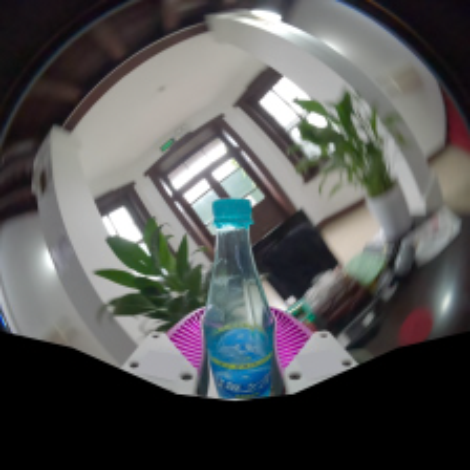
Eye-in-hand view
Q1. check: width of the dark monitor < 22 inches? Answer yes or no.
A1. Yes.

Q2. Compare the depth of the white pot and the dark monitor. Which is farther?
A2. The dark monitor.

